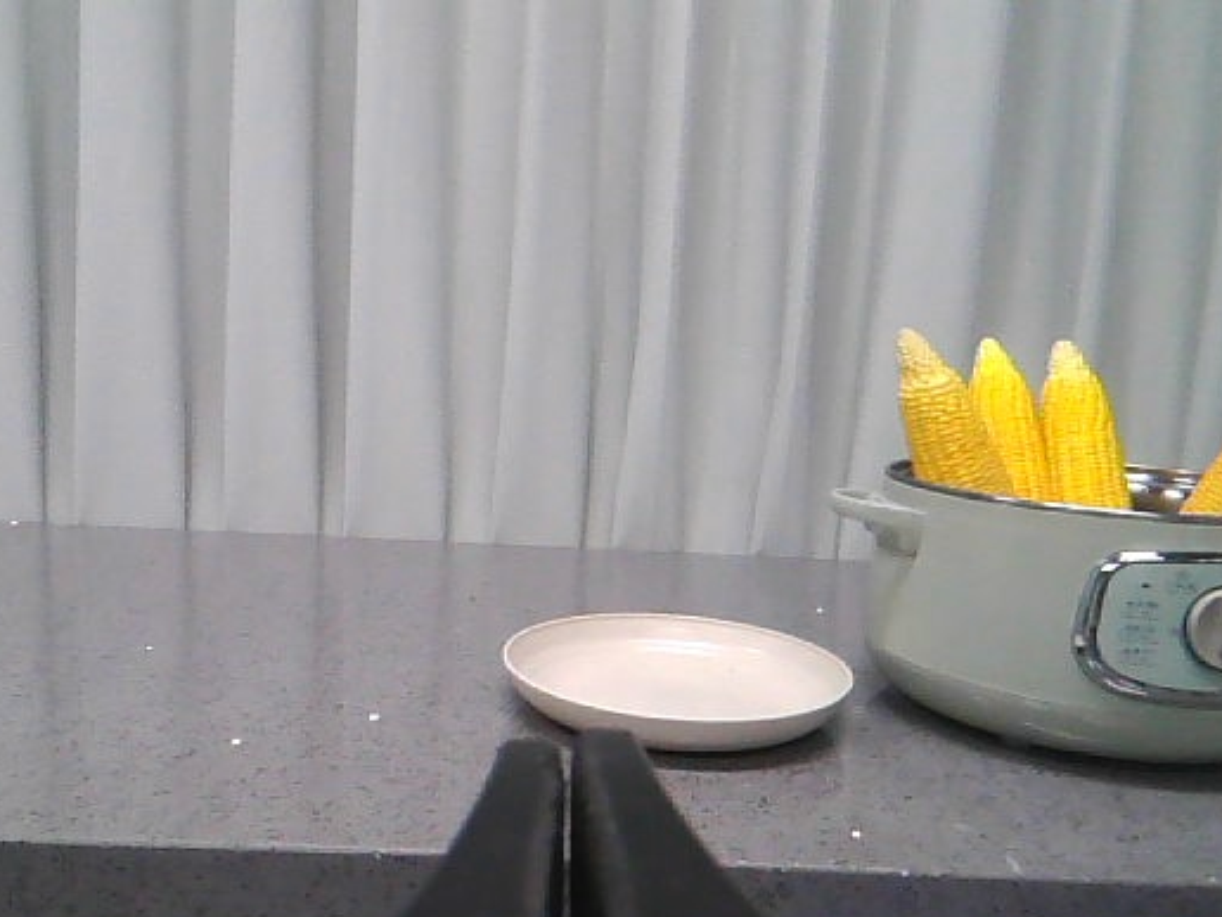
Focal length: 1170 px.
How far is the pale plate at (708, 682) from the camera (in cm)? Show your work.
Actual size ≈ 18.6 cm
Endpoints: (515, 682), (851, 682)
Apparent size = 851 − 515 = 336 px
Depth = focal length × actual size / apparent size = 1170 × 18.6 / 336 = 64.8 cm
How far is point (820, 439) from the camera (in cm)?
109.8
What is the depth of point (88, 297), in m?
1.057
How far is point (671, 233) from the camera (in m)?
1.035
